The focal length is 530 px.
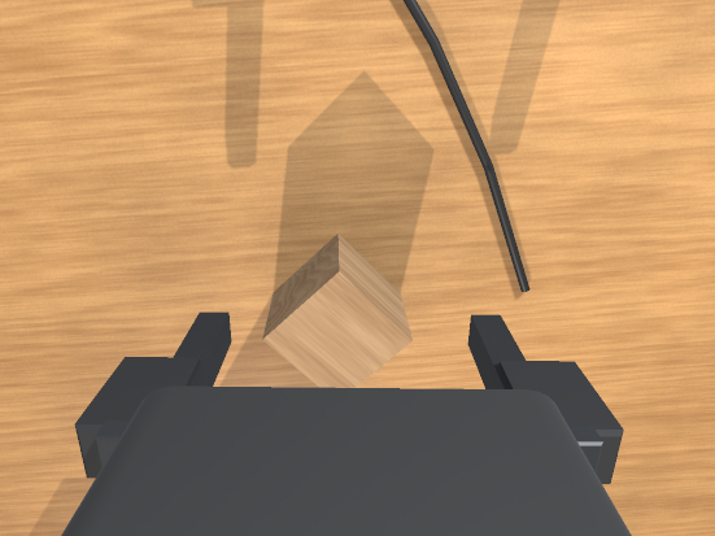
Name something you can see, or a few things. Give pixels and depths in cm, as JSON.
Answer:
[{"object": "cube", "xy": [336, 318], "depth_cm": 16.2}]

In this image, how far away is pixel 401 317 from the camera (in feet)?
0.574

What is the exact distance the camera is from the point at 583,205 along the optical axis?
186 millimetres

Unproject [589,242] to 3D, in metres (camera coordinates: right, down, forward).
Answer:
(0.084, -0.009, 0.192)

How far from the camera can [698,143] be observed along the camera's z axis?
0.586 feet

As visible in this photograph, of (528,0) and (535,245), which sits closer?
(528,0)

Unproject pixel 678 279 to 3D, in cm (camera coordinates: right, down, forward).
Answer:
(12.0, 0.4, 19.9)

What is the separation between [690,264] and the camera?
0.646 ft

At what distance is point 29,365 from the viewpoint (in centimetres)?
20.2

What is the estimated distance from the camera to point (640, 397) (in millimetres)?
221

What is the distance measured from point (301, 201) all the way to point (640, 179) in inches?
4.60

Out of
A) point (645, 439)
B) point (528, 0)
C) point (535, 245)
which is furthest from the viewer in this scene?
point (645, 439)

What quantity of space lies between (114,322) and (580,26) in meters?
0.188

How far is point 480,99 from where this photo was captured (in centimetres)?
17.0

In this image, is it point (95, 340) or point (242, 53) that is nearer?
point (242, 53)

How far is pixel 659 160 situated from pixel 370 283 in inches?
4.21

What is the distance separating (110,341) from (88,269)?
30 mm

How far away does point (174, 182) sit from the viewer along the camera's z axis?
0.176m
